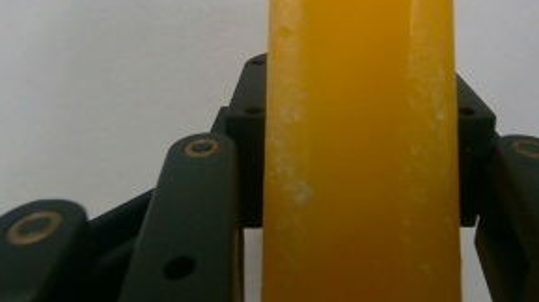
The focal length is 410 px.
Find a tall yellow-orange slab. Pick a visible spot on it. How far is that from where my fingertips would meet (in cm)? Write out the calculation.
Where the fingertips would meet: pixel (335, 77), depth ≈ 10.8 cm
Tall yellow-orange slab: pixel (362, 252), depth ≈ 7.0 cm
Forward = object depth − fingertip depth = 7.0 − 10.8 = -3.8 cm
Right of the fingertips ≈ 0.3 cm
Down from the fingertips ≈ 3.2 cm
Straight-line distance = √(forward² + right² + down²) = √((-3.8)² + 0.3² + 3.2²) = 5.0 cm
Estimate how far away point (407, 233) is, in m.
0.070
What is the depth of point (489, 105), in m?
0.165
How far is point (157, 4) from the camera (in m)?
0.157
